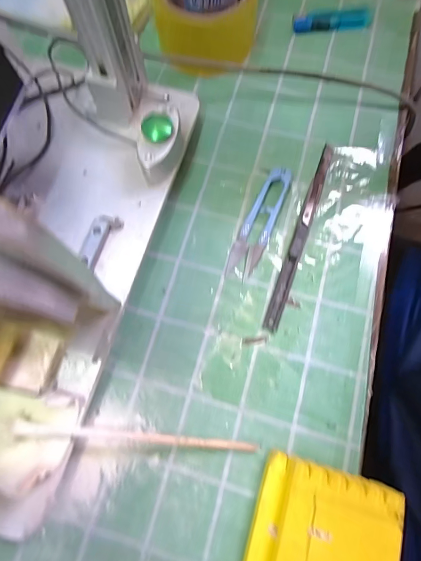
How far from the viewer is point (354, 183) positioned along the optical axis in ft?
0.948

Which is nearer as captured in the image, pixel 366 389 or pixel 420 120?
pixel 366 389

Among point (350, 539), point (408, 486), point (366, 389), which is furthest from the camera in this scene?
point (408, 486)

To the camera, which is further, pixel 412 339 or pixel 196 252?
pixel 412 339

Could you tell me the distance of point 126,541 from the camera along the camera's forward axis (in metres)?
0.213

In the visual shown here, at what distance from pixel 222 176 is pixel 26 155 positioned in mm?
165

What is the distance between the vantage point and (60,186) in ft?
0.869

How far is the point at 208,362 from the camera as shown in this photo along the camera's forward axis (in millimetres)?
245

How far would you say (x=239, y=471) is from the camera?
0.224 meters

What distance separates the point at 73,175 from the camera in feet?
0.881

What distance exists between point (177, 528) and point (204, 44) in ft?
1.256

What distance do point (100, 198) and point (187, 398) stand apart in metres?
0.168

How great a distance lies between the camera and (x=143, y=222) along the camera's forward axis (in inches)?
10.16

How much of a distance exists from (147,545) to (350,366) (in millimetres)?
181

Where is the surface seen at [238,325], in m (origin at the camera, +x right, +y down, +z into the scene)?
(0.022, 0.035, 0.253)

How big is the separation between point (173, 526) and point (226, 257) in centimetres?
19.1

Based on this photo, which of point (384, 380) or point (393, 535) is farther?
point (384, 380)

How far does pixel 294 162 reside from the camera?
29.2 cm

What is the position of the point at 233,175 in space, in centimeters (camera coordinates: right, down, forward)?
(2.1, -9.3, 29.0)

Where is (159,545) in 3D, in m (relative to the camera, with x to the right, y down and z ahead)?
(-0.032, 0.169, 0.211)

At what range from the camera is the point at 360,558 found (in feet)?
0.618

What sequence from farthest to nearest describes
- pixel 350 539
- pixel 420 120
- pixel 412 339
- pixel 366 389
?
pixel 420 120
pixel 412 339
pixel 366 389
pixel 350 539

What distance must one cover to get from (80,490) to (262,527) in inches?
4.78
